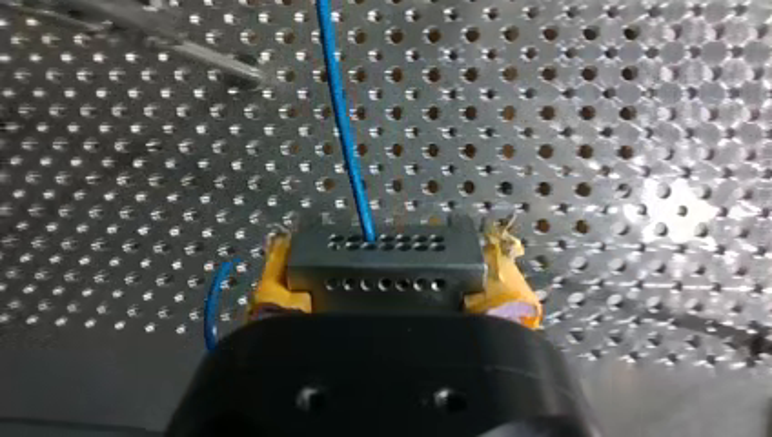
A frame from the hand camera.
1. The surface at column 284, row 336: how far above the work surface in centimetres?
Relative to the work surface, the height of the surface at column 284, row 336 is 22.5 centimetres.
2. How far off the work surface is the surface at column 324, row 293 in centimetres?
Relative to the work surface, the height of the surface at column 324, row 293 is 18.9 centimetres.
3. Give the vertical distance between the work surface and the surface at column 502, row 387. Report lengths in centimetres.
Relative to the work surface, the height of the surface at column 502, row 387 is 23.1 centimetres.
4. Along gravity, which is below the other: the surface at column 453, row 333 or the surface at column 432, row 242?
The one that's lower is the surface at column 432, row 242.
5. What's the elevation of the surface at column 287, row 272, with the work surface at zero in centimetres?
Measured up from the work surface, the surface at column 287, row 272 is at 19.1 centimetres.
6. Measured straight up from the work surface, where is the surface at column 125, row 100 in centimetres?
Relative to the work surface, the height of the surface at column 125, row 100 is 0.0 centimetres.
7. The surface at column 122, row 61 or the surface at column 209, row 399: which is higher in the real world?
The one that's higher is the surface at column 209, row 399.
